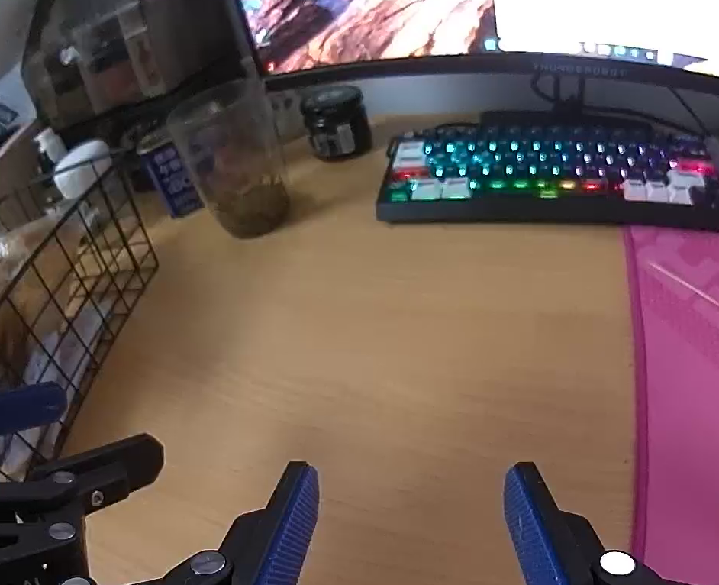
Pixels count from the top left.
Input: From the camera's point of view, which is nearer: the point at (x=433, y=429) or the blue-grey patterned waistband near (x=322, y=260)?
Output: no blue-grey patterned waistband in this image
